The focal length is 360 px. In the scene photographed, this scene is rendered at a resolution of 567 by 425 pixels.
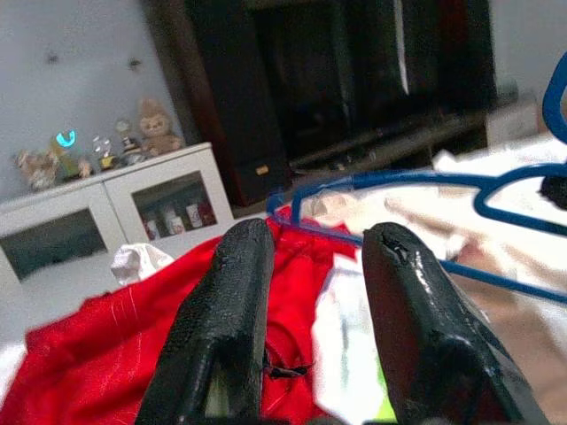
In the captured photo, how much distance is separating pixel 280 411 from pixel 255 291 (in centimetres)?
19.6

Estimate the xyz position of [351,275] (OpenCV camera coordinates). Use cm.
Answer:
(5.5, 5.3, 30.9)

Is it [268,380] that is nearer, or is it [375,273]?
[375,273]

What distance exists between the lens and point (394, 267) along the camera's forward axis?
3.01 inches

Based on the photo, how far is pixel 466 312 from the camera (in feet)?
0.212

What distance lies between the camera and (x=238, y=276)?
0.232 ft

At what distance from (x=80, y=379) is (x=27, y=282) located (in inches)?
31.05

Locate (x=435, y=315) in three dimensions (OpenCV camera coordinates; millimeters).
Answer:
(26, 18, 63)

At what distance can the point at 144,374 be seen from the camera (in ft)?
0.830

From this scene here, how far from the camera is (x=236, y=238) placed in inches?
3.25

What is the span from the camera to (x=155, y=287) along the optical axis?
29.5 cm

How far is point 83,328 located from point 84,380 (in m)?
0.039

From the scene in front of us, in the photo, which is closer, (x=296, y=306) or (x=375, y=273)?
(x=375, y=273)

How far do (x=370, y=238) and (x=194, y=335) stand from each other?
0.175 ft

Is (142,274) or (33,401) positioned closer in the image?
(33,401)

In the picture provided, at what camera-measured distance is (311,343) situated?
0.841ft

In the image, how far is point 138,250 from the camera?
19.96 inches
